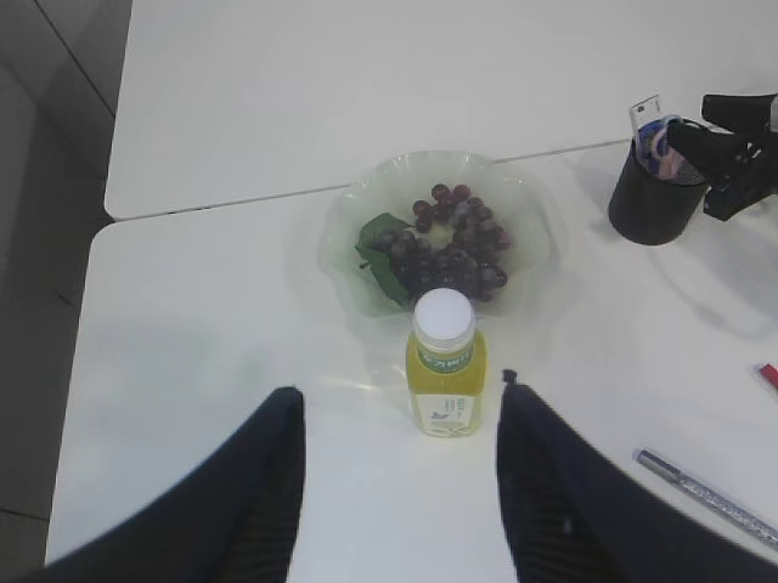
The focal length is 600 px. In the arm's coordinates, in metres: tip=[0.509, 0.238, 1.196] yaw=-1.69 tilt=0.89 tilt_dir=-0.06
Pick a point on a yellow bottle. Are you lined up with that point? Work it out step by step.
Yellow bottle: at (445, 377)
Going straight down, the gripper lands at: (433, 575)
Error right in the picture ≈ 0.014 m
Error up in the picture ≈ 0.119 m
Picture right, in the arm's axes = (cos(yaw), sin(yaw)) = (cos(-1.69), sin(-1.69)) = (-0.119, -0.993)
Picture up, in the arm's axes = (-sin(yaw), cos(yaw)) = (0.993, -0.119)
Move = error right · picture right + error up · picture up = 0.014 · (-0.119, -0.993) + 0.119 · (0.993, -0.119) = (0.117, -0.028) m
Target = tip + move = (0.509, 0.238) + (0.117, -0.028) = (0.626, 0.210) m
Length of the move = √(0.117² + (-0.028)²) = 0.120 m
Lined up (within 0.02 m)? 0.120 ≥ 0.02, so no
